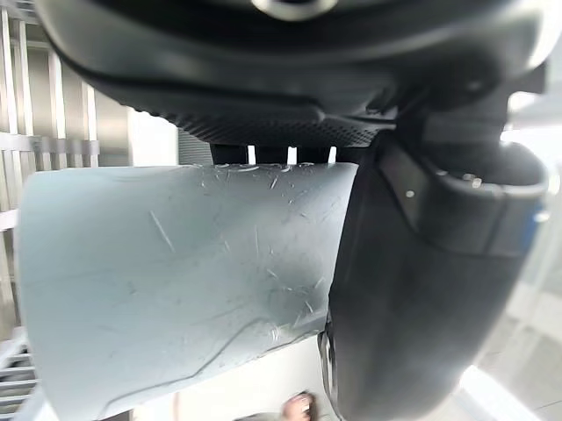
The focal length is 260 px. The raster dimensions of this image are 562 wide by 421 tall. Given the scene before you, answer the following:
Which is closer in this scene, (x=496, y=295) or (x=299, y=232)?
(x=496, y=295)

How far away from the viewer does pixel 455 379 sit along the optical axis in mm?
60

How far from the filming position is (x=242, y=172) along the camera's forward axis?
81 millimetres

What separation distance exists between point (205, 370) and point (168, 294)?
0.082 feet

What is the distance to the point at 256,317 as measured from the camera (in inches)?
3.03

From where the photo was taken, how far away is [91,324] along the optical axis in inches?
2.36

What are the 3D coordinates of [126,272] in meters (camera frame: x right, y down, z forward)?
(-0.040, 0.012, 0.063)

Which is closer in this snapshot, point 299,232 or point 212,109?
point 212,109

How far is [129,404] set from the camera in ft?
0.217

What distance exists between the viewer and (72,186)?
6.5 centimetres

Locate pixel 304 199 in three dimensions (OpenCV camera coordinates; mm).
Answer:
(4, -7, 86)

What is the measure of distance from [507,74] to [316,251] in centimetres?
6.1

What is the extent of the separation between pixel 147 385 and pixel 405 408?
0.066 meters

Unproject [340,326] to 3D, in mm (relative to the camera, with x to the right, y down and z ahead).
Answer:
(12, 28, 69)

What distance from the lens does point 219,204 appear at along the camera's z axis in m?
0.074

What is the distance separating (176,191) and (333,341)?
0.060 meters

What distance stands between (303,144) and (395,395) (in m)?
0.074

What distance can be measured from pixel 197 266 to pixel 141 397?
3.7 centimetres

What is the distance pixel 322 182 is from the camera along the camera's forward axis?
9.1cm

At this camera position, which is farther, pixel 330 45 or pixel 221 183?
pixel 221 183

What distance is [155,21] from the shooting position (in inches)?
1.51
